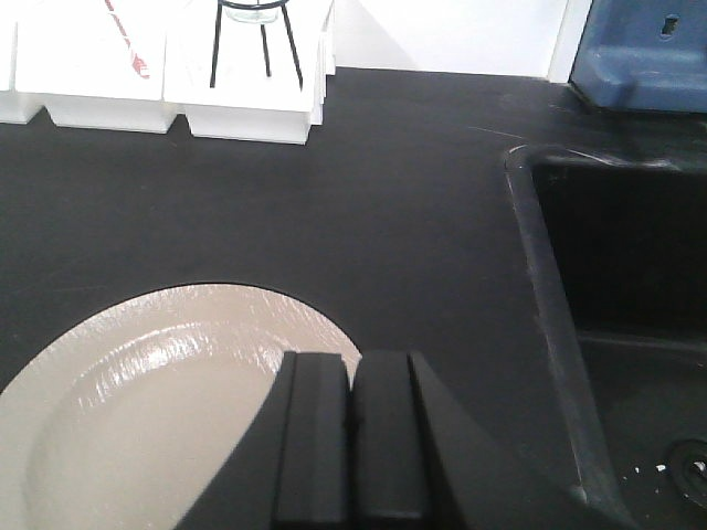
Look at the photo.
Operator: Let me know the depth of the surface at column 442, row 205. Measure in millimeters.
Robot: approx. 531 mm
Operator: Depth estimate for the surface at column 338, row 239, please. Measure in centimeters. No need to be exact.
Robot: approx. 49 cm
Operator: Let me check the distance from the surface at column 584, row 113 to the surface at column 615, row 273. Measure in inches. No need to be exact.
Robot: approx. 8 in
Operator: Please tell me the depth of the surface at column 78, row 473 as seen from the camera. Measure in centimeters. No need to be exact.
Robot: approx. 30 cm
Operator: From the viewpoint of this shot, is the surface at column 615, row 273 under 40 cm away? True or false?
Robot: false
